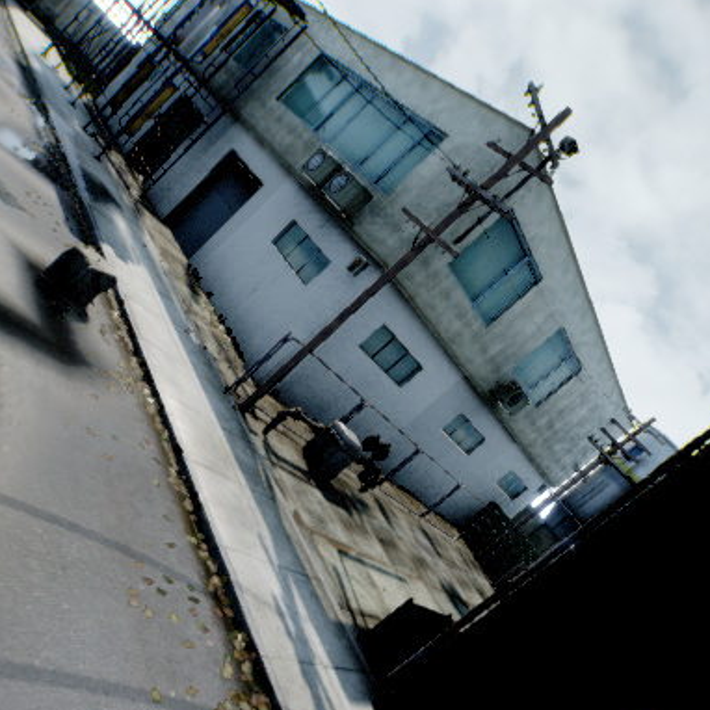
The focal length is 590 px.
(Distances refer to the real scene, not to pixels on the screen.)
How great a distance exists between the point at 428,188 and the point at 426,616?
11.4 m

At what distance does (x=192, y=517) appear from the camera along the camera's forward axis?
8.93 metres

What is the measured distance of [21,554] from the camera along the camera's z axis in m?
5.71

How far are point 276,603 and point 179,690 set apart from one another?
108 inches

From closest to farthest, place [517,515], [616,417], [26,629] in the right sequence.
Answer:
[26,629]
[616,417]
[517,515]

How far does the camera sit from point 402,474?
23369mm

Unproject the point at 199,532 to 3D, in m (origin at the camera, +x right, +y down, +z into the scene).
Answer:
(-2.38, 2.73, 8.83)

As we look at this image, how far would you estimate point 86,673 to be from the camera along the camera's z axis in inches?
205

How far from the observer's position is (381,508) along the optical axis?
18888mm

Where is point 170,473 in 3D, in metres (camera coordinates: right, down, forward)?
(-3.00, 1.94, 9.46)

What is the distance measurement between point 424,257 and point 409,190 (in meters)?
1.98

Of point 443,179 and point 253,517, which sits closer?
point 253,517

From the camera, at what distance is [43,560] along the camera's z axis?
5.88m

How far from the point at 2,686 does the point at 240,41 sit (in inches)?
1145

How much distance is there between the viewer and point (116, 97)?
24861mm

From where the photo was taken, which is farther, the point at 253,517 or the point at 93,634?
the point at 253,517

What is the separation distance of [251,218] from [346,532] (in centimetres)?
1188

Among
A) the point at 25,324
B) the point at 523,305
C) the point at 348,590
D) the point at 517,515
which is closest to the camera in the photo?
the point at 25,324

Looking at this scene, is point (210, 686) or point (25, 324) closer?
point (210, 686)

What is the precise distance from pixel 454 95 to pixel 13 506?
16.6 metres

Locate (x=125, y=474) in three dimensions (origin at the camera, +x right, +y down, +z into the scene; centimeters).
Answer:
(-330, 174, 838)

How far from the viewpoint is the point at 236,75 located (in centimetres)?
2651

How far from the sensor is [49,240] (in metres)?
13.0
